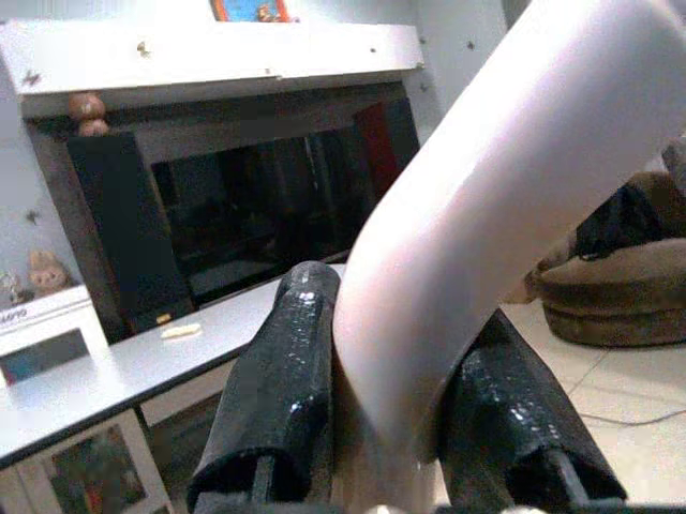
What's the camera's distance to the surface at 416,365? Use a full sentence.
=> Looking through the camera, the surface at 416,365 is about 6.2 centimeters away.
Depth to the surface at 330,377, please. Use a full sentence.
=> The distance between the lens and the surface at 330,377 is 6.1 centimeters.
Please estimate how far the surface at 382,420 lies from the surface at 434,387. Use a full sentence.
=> As the crow flies, the surface at 382,420 to the surface at 434,387 is 0.9 centimeters.
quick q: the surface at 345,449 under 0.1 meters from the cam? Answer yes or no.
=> yes
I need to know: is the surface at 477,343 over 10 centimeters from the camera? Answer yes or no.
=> no
